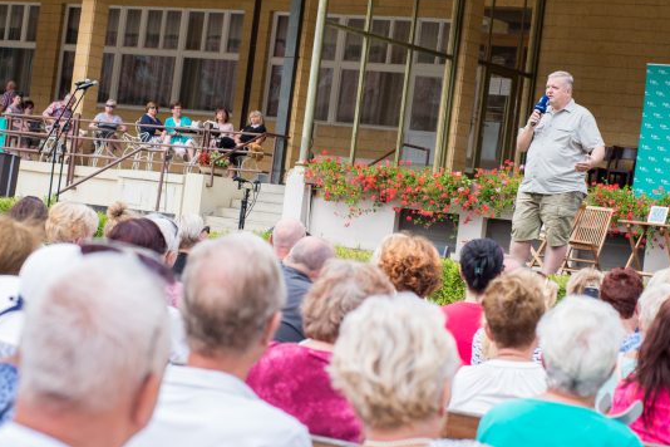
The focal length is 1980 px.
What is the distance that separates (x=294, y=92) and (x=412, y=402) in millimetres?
24180

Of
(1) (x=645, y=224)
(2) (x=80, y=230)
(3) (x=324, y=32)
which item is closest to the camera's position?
(2) (x=80, y=230)

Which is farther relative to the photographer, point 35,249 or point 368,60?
point 368,60

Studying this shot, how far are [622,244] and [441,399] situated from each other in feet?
55.4

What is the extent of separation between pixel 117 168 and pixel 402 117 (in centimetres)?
406

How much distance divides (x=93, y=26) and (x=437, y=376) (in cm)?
2771

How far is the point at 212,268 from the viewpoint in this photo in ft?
12.6

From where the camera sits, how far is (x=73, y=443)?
251 centimetres

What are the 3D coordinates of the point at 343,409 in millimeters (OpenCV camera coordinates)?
(21, 481, 5119)

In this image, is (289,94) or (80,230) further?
(289,94)

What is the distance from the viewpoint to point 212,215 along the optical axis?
25.4 meters

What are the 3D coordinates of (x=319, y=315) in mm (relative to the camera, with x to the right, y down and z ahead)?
(-41, 242, 5205)

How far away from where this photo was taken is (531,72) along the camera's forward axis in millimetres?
29325

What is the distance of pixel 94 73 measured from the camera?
3056 centimetres

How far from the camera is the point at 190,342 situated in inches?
153

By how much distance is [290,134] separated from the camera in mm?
26972

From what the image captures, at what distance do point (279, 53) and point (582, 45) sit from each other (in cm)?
847

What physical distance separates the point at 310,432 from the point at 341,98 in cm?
2628

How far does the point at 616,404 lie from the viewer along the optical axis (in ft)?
18.8

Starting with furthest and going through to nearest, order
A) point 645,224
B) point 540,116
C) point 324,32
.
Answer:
point 324,32 → point 645,224 → point 540,116

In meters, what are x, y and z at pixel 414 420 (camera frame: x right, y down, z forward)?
(0.14, 0.35, 3.50)

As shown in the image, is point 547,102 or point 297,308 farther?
point 547,102

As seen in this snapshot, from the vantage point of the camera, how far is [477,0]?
88.1 feet
